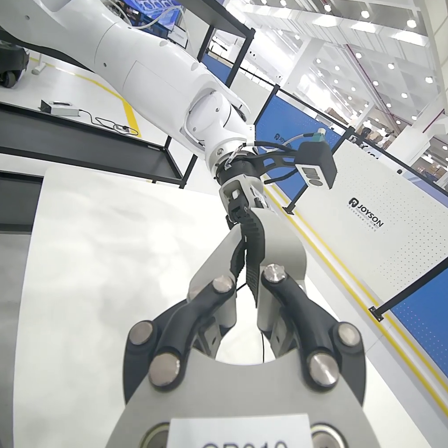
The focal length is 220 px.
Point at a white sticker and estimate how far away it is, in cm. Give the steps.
Location: (270, 430)
Edges: (169, 431), (310, 431)
Apparent span = 310 - 169 = 141 px
Physical span ≈ 3.2 cm
Distance from the camera = focal length × physical span / apparent span = 220 × 3.2 / 141 = 5.0 cm
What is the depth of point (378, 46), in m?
4.262
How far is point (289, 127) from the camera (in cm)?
202.0
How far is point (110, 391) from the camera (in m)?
0.225
